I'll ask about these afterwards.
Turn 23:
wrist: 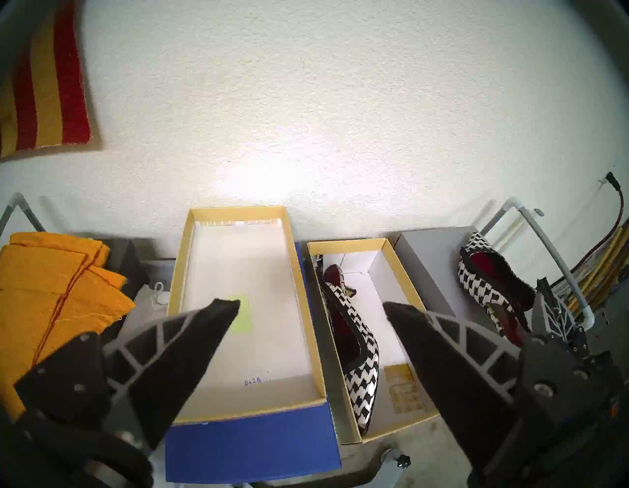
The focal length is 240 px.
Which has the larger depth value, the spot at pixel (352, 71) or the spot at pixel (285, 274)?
the spot at pixel (285, 274)
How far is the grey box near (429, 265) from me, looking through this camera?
360 mm
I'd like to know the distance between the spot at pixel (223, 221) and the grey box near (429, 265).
333 mm
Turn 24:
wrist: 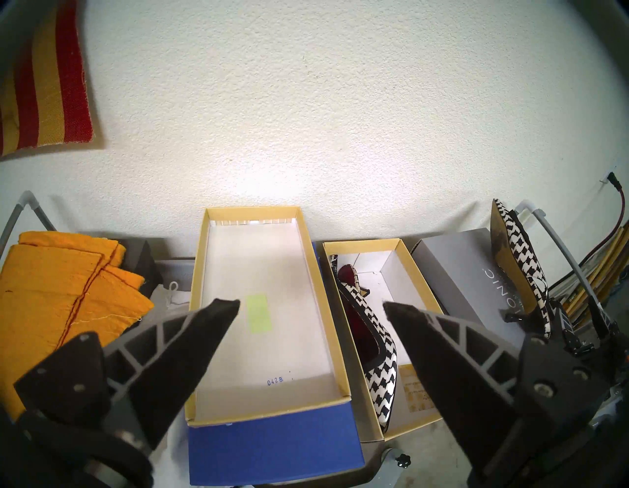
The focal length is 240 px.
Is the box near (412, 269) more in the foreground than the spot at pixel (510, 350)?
no
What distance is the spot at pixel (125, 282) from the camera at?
274 mm
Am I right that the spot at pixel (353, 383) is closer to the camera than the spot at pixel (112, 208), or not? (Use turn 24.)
yes
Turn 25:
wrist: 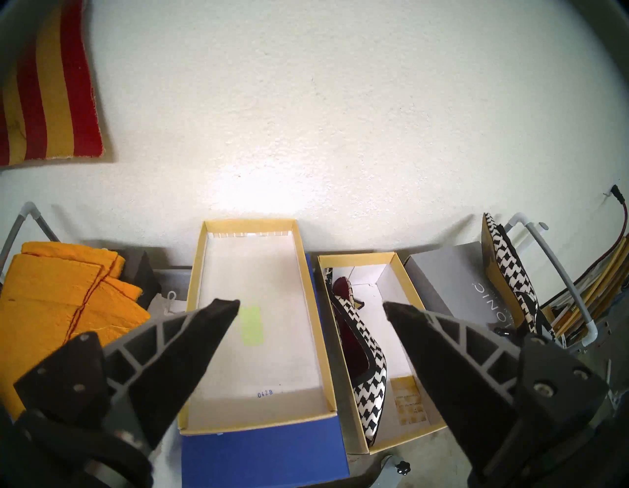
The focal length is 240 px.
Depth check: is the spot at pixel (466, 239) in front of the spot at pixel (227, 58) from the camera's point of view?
no
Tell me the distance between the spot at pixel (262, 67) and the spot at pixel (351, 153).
155 mm
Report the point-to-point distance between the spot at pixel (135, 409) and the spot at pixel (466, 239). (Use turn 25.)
626 mm
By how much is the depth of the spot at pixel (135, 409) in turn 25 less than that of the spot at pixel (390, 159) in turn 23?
300 mm
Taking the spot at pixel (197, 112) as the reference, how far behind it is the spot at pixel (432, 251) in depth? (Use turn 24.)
116 mm
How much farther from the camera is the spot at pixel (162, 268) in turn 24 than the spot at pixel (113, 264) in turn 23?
106 mm
